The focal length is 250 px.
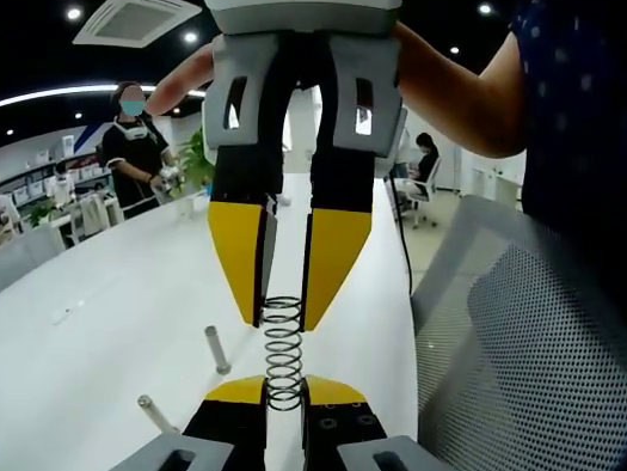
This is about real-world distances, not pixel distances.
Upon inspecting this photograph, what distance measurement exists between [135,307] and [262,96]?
0.401 m

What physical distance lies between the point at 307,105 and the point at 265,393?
5.327 meters

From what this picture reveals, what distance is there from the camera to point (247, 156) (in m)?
0.087

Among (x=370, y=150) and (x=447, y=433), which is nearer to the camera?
(x=370, y=150)

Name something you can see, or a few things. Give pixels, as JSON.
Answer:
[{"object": "spring", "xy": [284, 350]}]

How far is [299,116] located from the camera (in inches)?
186.11

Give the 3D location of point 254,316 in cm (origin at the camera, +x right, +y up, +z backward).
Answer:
(-2.2, -3.0, -9.0)

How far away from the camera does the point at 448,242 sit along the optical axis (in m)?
0.301

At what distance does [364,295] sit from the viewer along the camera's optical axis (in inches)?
13.89

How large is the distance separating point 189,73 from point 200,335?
28.6 centimetres

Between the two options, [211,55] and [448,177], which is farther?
[448,177]

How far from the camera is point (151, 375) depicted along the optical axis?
0.670ft

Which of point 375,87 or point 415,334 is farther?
point 415,334

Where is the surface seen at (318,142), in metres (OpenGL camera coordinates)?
(0.002, 0.034, -0.088)

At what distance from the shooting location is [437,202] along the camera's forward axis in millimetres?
4300

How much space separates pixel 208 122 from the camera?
0.088 m

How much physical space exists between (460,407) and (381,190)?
1.038m

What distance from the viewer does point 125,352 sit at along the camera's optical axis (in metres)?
0.233
